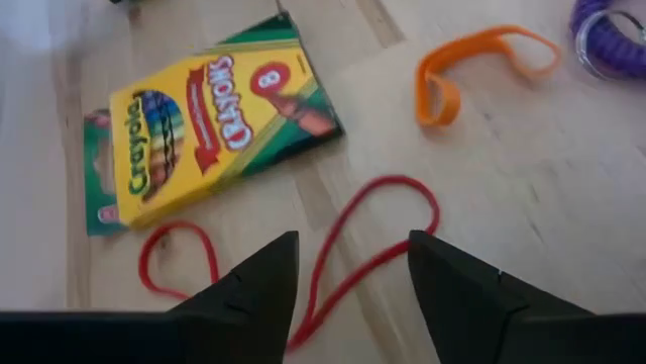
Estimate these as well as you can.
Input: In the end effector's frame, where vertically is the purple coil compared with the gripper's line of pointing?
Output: A correction of 6.0 cm up.
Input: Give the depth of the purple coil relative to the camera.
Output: Its depth is about 11.0 cm.
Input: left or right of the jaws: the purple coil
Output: I'd say right.
